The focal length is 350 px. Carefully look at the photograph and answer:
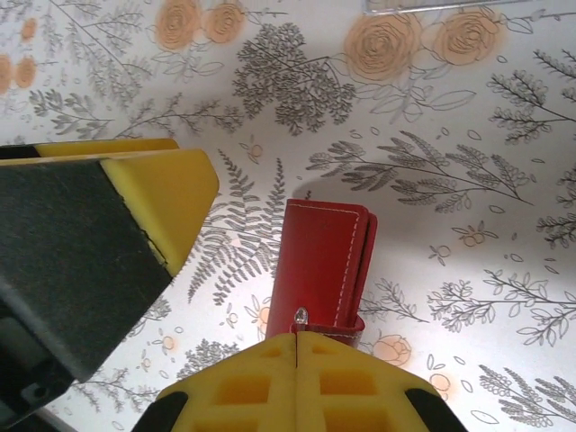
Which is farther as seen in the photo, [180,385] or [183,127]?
[183,127]

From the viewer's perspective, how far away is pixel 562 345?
15.1 centimetres

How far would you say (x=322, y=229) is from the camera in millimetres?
153

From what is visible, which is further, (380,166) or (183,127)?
(183,127)

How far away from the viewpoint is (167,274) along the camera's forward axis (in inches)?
3.76

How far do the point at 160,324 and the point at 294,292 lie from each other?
128mm

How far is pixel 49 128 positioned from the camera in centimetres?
29.9

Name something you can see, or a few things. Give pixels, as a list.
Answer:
- metal snap [300,317]

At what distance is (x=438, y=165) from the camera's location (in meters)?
0.174

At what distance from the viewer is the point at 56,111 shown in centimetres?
29.6

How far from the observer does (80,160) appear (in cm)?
8.0

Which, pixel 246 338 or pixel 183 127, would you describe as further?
pixel 183 127

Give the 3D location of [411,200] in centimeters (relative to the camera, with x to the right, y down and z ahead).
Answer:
(6.2, -0.8, 17.8)

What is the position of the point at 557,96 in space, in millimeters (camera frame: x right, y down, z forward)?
(119, -53, 154)

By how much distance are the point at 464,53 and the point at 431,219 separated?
8.3 centimetres

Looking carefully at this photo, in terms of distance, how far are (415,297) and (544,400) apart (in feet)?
0.222

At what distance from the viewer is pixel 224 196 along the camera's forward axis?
0.224 metres

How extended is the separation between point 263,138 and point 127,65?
0.135 m
